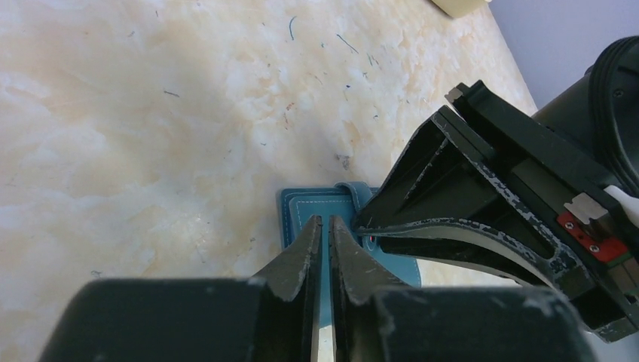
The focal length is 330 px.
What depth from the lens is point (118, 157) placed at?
0.466 feet

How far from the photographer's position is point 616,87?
11.8 centimetres

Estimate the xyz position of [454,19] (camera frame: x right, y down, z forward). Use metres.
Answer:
(0.163, -0.205, 0.409)

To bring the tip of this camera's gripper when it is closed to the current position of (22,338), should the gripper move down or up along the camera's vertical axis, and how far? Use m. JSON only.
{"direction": "down", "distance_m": 0.036}

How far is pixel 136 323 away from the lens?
3.1 cm

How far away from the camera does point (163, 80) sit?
0.161 m

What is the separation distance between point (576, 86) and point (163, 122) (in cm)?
18.2

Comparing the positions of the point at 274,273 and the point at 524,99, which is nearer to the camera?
the point at 274,273

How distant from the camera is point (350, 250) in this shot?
0.101m

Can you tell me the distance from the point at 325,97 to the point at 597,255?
0.178 meters

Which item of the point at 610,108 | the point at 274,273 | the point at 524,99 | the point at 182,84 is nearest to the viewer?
the point at 274,273

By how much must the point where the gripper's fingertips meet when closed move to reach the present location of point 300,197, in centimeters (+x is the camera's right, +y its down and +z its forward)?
(-1.4, -1.0, 3.5)

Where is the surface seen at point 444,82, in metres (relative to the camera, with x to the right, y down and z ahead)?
(0.131, -0.108, 0.354)

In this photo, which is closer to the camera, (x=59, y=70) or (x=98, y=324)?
(x=98, y=324)

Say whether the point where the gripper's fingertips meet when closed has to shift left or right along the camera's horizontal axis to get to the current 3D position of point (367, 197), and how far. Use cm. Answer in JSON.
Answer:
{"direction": "right", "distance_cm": 2.7}

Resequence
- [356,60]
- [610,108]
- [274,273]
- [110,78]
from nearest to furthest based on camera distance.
[274,273]
[610,108]
[110,78]
[356,60]

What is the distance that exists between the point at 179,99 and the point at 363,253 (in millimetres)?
125

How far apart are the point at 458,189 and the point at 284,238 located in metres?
0.096

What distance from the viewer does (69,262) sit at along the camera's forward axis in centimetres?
12.4

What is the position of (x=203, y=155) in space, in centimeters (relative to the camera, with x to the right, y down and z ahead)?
(-6.2, -1.3, 16.7)

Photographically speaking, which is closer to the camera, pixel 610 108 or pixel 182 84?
pixel 610 108

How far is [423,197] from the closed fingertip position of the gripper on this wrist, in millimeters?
53

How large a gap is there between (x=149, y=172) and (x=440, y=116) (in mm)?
141

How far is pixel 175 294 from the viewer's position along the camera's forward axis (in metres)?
0.033

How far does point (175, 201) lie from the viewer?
0.503ft

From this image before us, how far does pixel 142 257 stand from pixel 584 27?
27.00 inches

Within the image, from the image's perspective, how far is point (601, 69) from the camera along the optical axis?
4.90 inches
